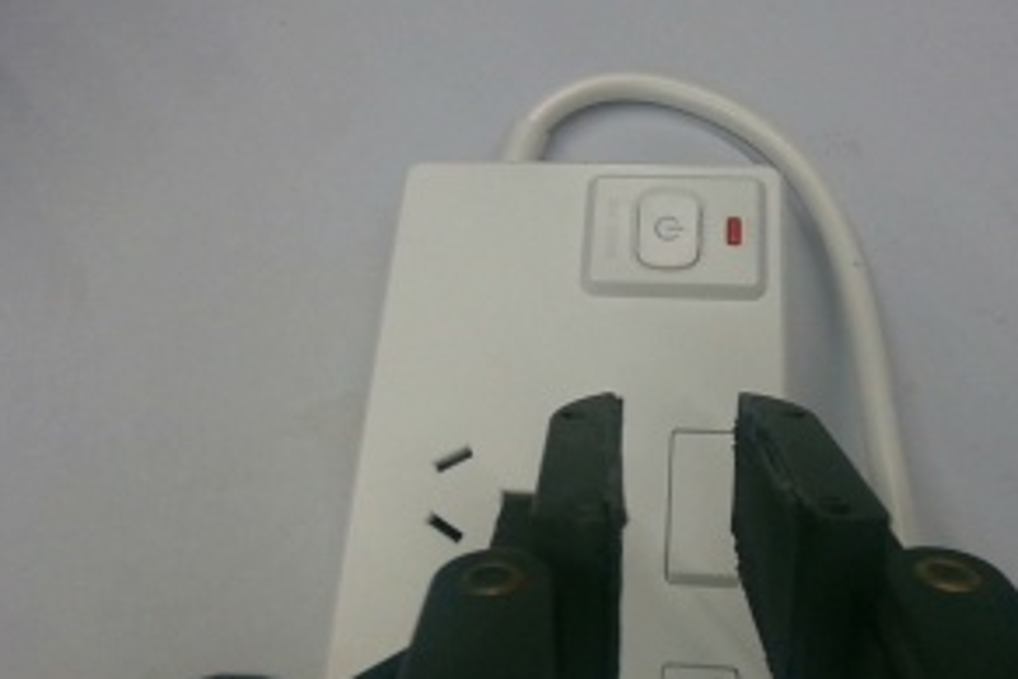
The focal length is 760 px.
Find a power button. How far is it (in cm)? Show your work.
Location: (669, 236)
Edges: (639, 227), (699, 232)
Span in pixels = √((699 − 639)² + (232 − 227)²) = 60 px
True span ≈ 1.2 cm
Distance = focal length × true span ÷ span in pixels = 760 × 1.2 ÷ 60 = 15.2 cm
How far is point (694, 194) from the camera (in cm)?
16.2
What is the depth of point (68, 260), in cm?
19.9
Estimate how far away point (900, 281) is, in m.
0.18
